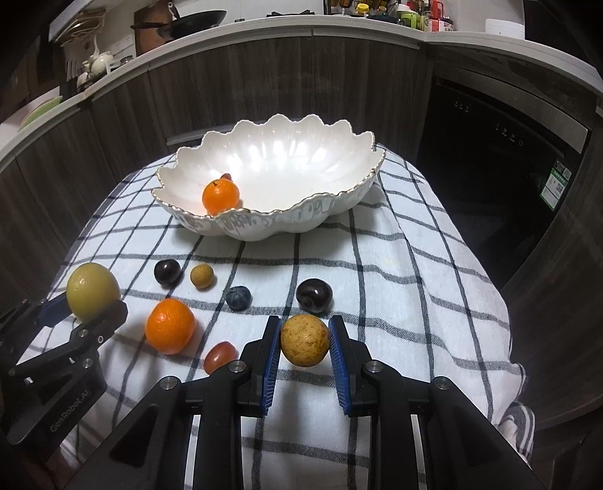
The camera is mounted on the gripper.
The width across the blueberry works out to 2.3 cm.
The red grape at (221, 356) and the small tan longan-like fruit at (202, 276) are 7.9 cm apart.
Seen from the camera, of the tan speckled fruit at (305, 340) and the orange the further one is the orange.
